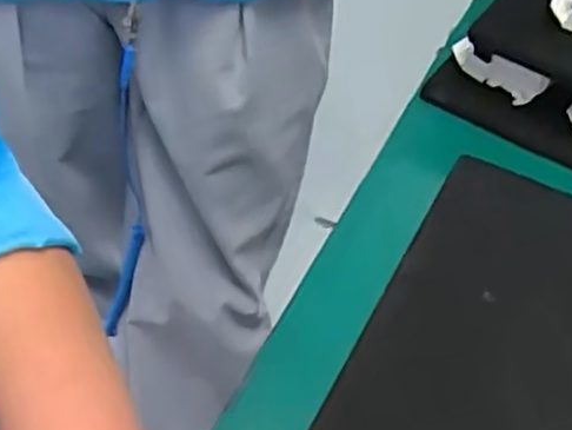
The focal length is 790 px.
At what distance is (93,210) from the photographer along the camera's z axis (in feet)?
2.721

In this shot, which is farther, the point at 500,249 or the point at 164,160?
the point at 164,160

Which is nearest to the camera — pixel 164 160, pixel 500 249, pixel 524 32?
pixel 500 249

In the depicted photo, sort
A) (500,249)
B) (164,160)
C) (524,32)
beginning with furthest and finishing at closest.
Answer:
1. (164,160)
2. (524,32)
3. (500,249)

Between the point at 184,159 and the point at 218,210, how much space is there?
67 millimetres

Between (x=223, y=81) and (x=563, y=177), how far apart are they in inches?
10.28

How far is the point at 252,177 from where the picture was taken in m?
0.717

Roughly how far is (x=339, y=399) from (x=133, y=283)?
0.468m

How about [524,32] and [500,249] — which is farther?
[524,32]

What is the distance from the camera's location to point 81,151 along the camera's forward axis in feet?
2.464

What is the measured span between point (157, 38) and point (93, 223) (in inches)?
12.26

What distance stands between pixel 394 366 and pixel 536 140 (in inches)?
8.93

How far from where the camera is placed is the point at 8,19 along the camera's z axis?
61.0cm

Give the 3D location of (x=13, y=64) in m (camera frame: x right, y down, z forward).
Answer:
(-0.227, -0.125, 0.654)

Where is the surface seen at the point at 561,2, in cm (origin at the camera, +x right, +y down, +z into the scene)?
(18.0, -13.8, 53.2)

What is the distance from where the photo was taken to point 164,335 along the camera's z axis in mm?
850

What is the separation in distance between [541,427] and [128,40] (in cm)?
40.0

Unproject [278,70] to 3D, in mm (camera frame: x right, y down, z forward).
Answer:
(-7, -119, 657)

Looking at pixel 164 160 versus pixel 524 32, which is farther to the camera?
pixel 164 160

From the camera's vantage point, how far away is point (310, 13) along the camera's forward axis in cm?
66.8

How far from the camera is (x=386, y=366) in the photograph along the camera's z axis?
1.363 ft

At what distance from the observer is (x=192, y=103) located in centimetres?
62.7

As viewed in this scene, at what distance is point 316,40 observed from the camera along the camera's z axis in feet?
2.267
